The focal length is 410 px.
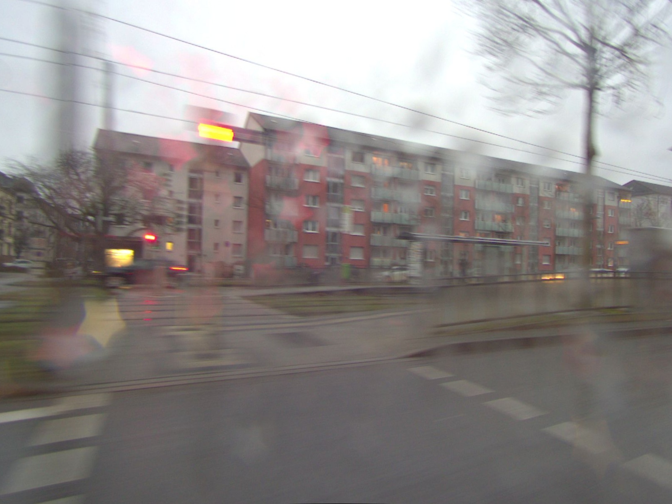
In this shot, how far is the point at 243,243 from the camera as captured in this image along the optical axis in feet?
153

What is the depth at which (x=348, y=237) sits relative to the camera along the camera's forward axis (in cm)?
4647

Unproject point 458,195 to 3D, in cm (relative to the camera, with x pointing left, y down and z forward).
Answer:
(-1584, -705, 5356)

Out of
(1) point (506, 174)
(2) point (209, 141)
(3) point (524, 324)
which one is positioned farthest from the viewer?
(1) point (506, 174)

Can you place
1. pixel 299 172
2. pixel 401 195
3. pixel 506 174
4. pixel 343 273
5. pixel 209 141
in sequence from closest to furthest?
pixel 209 141 → pixel 343 273 → pixel 299 172 → pixel 401 195 → pixel 506 174

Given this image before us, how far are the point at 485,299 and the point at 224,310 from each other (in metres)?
6.16

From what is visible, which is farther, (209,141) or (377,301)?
(377,301)

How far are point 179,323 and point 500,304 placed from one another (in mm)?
6321

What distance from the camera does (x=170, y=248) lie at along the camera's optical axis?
4328cm

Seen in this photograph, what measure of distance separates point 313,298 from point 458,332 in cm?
692

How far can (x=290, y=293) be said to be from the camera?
1585 centimetres

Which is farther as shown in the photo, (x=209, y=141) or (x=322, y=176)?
(x=322, y=176)

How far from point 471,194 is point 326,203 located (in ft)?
69.7

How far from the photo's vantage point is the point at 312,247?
4474 cm

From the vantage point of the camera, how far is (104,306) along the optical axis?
10.5 meters

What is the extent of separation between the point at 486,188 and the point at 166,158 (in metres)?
40.4

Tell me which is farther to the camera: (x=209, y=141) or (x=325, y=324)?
(x=325, y=324)

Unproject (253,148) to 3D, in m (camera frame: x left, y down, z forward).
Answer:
(1.20, -1.47, 6.10)

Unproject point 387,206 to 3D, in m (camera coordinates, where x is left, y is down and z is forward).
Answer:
(-6.24, -5.27, 49.72)

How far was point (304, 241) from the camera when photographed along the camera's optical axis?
146 ft

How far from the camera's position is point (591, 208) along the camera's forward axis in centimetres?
1032

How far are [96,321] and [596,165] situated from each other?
11908mm

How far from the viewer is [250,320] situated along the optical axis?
341 inches
